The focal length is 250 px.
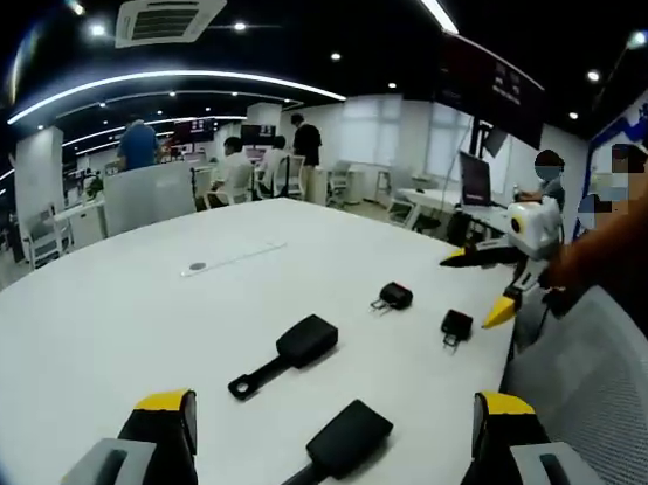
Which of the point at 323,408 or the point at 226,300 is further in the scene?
the point at 226,300

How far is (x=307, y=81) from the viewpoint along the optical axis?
165.02 inches

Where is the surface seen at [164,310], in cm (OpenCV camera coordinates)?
(-27.5, 10.6, 34.8)

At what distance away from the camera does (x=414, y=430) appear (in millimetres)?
188

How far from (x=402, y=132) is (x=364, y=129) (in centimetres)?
84.7

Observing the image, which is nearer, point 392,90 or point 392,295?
point 392,295

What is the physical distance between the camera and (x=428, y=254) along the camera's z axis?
2.125 feet

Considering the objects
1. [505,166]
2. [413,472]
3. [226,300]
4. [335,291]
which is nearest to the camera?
[413,472]

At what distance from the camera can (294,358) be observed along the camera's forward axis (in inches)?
10.45

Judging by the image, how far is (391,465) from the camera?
15.2 centimetres

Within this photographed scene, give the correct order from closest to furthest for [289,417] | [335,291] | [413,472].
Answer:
[413,472] < [289,417] < [335,291]

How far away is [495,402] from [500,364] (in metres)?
0.297

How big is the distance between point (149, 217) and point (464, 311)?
1193mm

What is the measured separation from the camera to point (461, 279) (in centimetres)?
51.4

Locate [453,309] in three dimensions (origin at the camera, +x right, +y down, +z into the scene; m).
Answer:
(0.240, 0.118, 0.402)

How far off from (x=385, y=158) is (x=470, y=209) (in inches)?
154.38

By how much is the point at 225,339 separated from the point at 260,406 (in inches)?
4.77

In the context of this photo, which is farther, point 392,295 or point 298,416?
point 392,295

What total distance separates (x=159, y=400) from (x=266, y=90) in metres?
5.684

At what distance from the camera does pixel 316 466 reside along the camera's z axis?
151mm

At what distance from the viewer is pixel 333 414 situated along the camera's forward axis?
0.211 metres

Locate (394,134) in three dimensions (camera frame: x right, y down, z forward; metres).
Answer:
(1.301, -2.071, 4.252)

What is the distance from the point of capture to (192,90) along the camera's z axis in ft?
12.224
